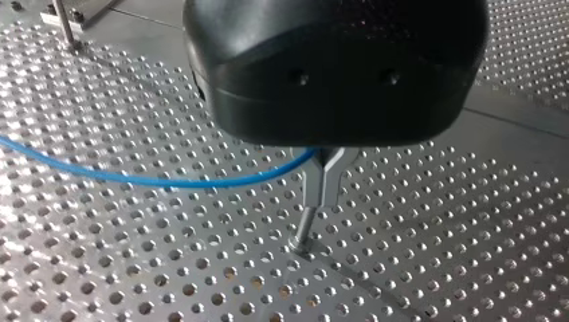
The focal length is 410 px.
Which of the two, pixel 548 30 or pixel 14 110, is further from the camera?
pixel 548 30

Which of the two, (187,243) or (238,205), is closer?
(187,243)

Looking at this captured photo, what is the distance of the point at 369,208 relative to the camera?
0.331 m

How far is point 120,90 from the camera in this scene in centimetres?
38.3

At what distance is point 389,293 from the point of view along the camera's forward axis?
0.939 ft

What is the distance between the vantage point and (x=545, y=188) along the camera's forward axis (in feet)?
1.227

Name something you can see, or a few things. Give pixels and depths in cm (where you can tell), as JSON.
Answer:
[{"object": "table", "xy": [469, 235], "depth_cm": 32.7}, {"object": "post", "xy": [306, 228], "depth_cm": 28.1}, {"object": "blue cable", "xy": [134, 179]}, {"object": "clip", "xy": [324, 176]}]

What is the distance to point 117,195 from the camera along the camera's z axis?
0.308 metres

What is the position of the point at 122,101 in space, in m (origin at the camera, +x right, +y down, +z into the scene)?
(-0.151, -0.063, 0.374)

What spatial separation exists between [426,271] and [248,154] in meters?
0.169

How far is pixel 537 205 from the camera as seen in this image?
0.360m

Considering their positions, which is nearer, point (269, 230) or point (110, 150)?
point (269, 230)

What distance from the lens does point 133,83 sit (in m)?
0.390

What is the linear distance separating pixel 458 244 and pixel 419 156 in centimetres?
9.3

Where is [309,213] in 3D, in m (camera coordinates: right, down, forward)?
(0.014, 0.029, 0.270)

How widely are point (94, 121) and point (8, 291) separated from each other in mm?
155

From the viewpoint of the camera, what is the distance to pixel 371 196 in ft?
1.115

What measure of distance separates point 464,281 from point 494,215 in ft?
0.247
